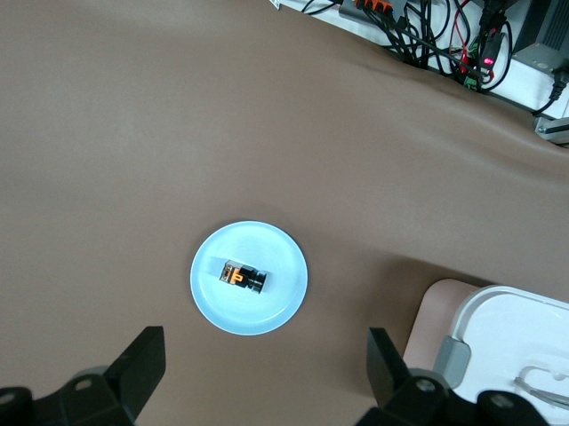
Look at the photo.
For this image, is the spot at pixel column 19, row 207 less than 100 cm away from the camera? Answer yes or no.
Yes
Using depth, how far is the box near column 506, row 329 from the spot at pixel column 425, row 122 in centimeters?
34.0
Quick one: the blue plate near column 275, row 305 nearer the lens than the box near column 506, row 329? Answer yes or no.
No
